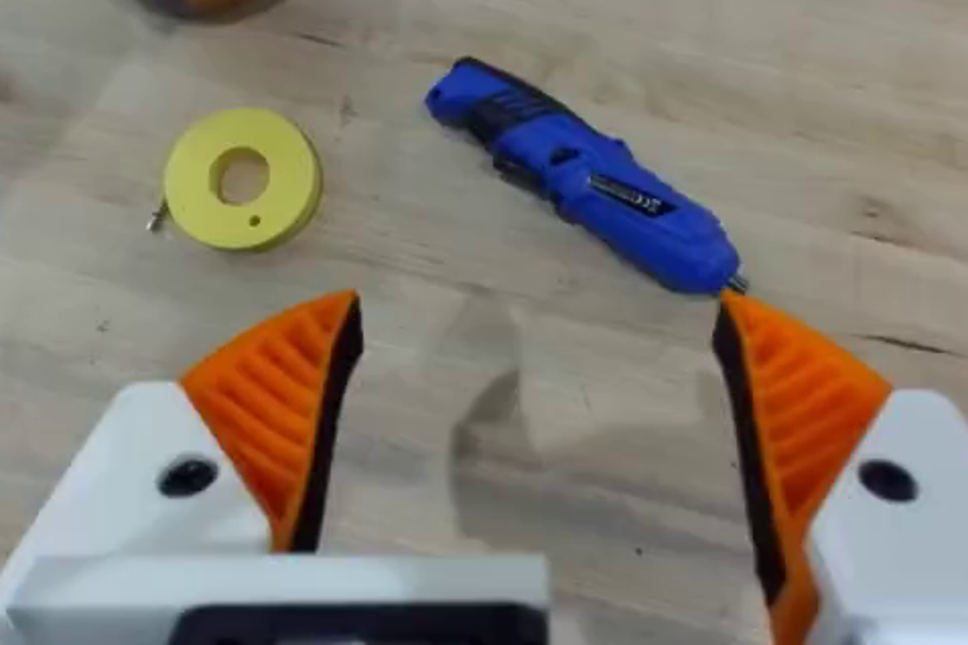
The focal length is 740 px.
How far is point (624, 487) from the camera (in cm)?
42.3
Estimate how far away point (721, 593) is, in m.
0.412
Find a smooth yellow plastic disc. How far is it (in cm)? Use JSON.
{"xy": [250, 226], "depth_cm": 44.0}
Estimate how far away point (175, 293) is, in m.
0.445
